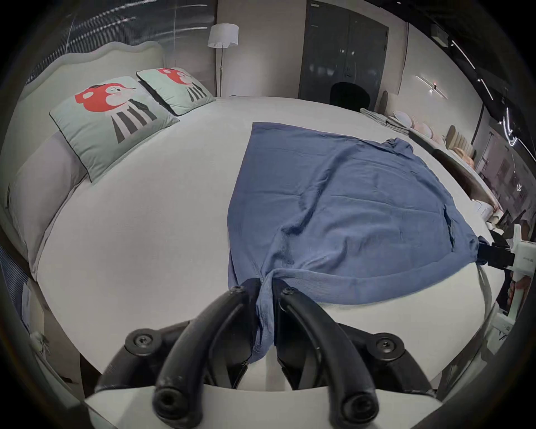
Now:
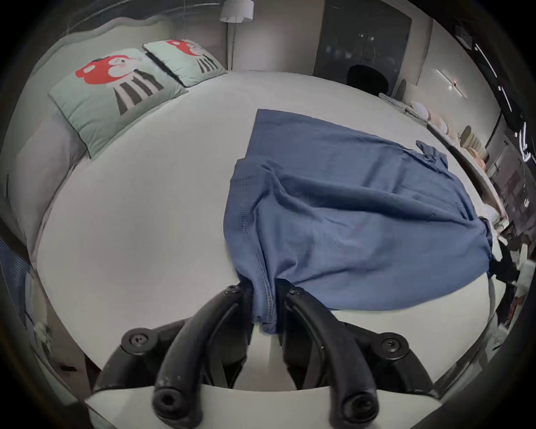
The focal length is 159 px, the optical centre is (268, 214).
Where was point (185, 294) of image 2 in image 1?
[181, 296]
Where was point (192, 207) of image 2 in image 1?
[186, 226]
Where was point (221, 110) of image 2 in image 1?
[211, 138]
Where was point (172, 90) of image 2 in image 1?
[165, 120]
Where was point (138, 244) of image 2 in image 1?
[141, 257]
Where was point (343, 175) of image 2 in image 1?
[316, 192]
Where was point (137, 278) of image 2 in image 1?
[140, 285]
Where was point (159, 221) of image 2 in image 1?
[159, 237]
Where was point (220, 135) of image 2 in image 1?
[210, 162]
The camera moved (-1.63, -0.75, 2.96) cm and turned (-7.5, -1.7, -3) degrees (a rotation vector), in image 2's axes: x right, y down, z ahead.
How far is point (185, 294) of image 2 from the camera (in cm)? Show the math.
In image 1: (181, 296)
Lens distortion: too large to triangulate
Estimated depth ≈ 10.8 cm
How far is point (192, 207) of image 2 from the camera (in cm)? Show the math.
In image 1: (186, 226)
Lens distortion: too large to triangulate
Estimated depth ≈ 15.1 cm
